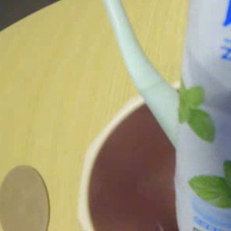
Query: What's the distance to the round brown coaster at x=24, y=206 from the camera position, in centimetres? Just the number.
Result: 24.1
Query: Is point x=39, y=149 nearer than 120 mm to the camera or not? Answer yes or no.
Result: No.
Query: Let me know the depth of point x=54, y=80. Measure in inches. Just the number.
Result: 11.7
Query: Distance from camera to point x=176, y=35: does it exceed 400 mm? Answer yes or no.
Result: No.
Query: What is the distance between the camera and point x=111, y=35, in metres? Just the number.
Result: 0.281
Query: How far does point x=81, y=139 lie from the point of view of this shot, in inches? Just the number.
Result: 9.1
